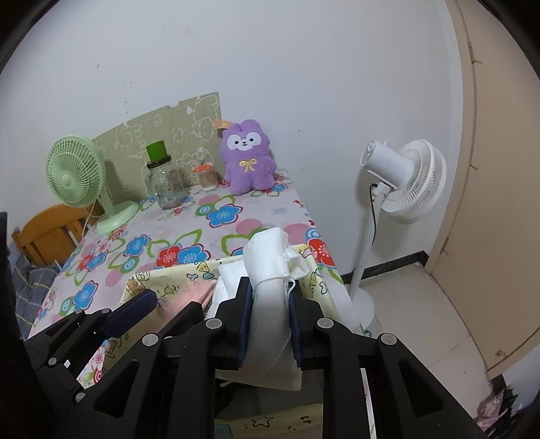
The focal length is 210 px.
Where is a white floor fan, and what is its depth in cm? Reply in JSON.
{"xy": [411, 174], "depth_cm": 49.0}
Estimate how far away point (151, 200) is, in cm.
61.6
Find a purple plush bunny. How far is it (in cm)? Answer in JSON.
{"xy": [244, 151], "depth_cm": 50.5}
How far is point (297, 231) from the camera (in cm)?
37.7
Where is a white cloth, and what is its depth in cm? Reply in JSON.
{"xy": [270, 264], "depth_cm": 10.5}
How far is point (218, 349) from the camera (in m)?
0.069
